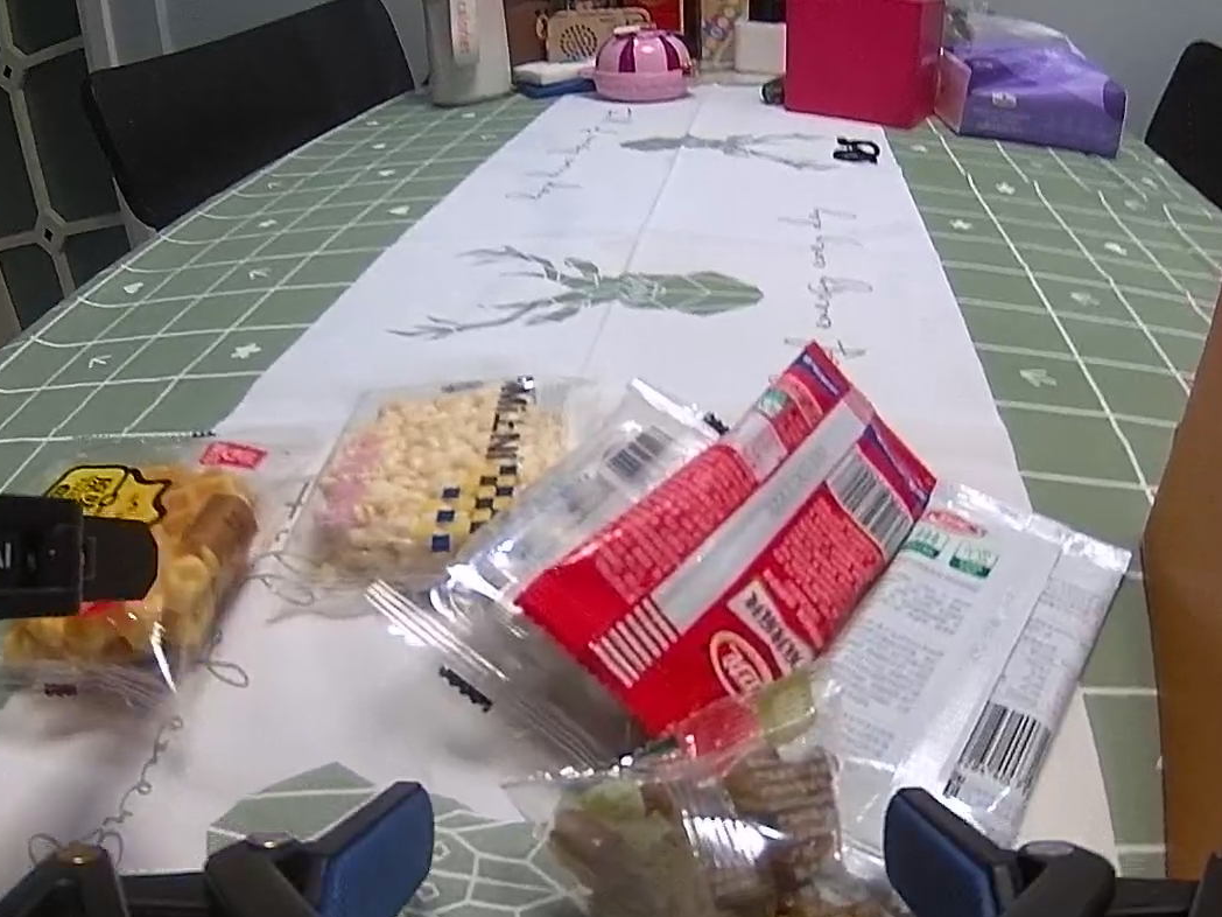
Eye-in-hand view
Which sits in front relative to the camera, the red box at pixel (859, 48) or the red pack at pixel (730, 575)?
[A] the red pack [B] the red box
[A] the red pack
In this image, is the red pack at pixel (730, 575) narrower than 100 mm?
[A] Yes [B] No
[A] Yes
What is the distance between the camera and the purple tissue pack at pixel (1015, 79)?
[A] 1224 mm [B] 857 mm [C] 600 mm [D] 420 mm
[C] 600 mm
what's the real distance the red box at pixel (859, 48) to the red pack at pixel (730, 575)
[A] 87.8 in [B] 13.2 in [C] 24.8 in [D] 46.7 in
[C] 24.8 in
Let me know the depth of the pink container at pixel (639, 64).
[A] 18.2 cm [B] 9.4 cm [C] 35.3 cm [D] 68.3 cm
[D] 68.3 cm
